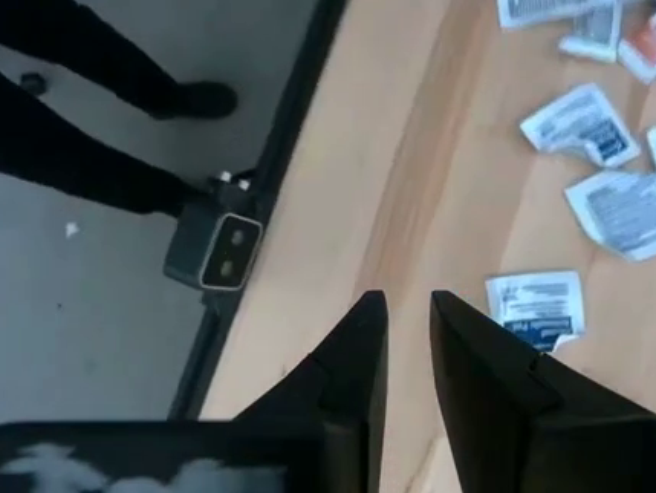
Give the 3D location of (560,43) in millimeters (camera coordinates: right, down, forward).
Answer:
(133, -116, 269)

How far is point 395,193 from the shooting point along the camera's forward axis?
29.3cm

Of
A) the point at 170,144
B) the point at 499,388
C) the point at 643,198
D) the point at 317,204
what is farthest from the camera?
the point at 170,144

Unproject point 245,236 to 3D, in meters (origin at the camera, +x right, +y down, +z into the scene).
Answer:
(-0.047, -0.006, 0.290)

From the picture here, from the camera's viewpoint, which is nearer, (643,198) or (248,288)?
(643,198)

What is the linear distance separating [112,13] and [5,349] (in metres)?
0.936

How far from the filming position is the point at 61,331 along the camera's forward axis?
4.287 feet

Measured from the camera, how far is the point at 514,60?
0.278 meters

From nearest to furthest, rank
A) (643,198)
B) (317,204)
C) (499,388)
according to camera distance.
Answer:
(499,388), (643,198), (317,204)

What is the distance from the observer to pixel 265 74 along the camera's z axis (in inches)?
47.87

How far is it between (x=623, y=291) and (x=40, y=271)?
1.417m

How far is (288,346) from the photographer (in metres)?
0.304

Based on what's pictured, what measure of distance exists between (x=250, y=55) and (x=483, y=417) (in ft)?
4.189

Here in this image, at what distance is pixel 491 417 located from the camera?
7.4 centimetres

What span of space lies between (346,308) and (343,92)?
0.134m

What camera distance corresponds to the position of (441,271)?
280mm

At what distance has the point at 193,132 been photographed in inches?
49.59

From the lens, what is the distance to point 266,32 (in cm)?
122.6

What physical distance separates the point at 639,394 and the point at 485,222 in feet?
0.390

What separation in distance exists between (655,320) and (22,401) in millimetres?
1467

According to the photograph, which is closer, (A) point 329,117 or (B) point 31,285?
(A) point 329,117

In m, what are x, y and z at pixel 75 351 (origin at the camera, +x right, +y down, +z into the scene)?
(-0.619, 0.258, 1.286)
